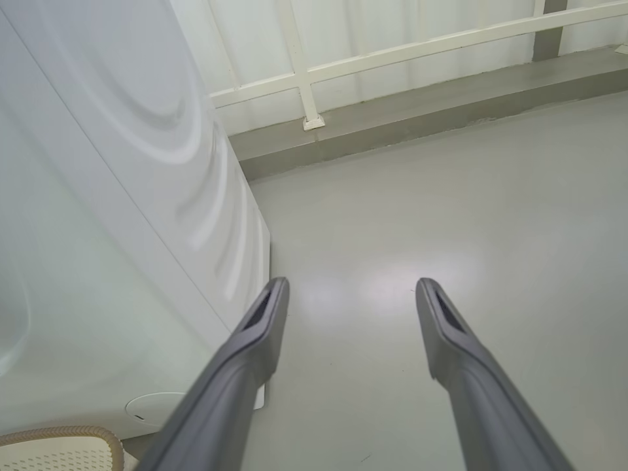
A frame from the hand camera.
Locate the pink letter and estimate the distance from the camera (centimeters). No pink letter in this image.
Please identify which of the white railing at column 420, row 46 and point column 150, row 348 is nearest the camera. Point column 150, row 348.
